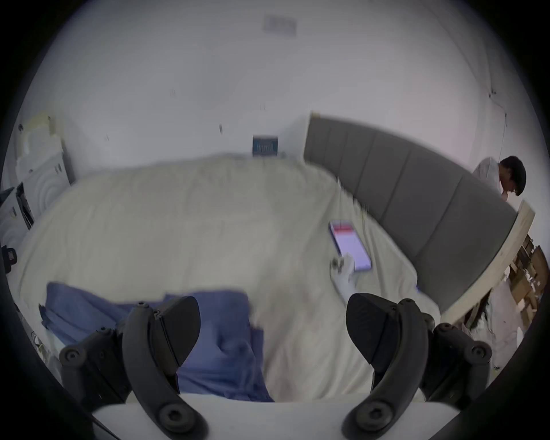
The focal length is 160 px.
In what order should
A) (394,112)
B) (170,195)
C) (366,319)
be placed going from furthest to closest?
(394,112), (170,195), (366,319)

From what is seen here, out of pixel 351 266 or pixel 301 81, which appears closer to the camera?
pixel 351 266

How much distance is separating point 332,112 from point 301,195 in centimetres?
88.1

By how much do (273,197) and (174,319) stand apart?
526 mm

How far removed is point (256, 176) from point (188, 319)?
67.8 cm

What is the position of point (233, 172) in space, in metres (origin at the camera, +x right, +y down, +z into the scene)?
(-0.200, -0.232, 0.742)

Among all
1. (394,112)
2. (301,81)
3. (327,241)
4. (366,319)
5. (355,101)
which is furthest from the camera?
(394,112)

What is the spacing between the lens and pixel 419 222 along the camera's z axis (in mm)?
304

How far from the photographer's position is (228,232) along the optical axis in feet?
1.382

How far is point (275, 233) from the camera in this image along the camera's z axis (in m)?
0.430

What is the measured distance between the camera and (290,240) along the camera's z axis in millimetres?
416

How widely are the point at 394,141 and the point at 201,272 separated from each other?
0.618 m

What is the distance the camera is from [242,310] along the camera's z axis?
0.794ft

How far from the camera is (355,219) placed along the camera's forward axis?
19.41 inches

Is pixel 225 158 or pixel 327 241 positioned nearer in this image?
pixel 327 241

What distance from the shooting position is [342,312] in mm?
274

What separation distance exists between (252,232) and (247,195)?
0.190m

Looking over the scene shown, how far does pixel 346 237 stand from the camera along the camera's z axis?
1.450ft

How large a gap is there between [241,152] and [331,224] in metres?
0.870

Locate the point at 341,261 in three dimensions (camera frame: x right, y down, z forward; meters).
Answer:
(0.147, 0.091, 0.333)

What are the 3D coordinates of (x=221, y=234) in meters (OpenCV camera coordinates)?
(-0.140, 0.037, 0.412)

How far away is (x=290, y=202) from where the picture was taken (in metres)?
0.553

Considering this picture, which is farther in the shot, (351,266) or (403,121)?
(403,121)
